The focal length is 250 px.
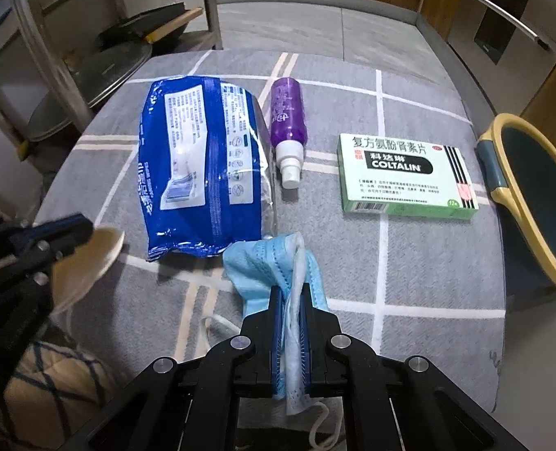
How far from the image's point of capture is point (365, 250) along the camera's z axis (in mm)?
178

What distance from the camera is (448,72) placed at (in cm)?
70.2

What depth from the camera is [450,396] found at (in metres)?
0.045

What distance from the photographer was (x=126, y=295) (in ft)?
0.542

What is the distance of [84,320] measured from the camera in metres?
0.154

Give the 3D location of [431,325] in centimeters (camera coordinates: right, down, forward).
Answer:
(11.3, 7.4, 15.0)

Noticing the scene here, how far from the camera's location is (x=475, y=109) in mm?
558

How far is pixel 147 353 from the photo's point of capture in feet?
0.482

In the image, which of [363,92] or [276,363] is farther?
[363,92]

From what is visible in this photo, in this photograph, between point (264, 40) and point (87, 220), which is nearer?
point (87, 220)

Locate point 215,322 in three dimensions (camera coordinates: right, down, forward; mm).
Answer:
(-43, 65, 157)

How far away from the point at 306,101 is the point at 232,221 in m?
0.167

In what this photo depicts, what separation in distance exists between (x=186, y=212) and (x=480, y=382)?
10.56 inches

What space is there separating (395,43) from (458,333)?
3.779 ft

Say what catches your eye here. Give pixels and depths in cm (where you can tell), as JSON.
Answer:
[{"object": "bin", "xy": [545, 203]}, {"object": "blue face mask", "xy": [269, 263], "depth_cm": 11.8}]

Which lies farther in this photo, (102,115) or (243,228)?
(102,115)

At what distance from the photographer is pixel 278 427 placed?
0.128 meters

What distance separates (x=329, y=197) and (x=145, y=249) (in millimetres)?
154
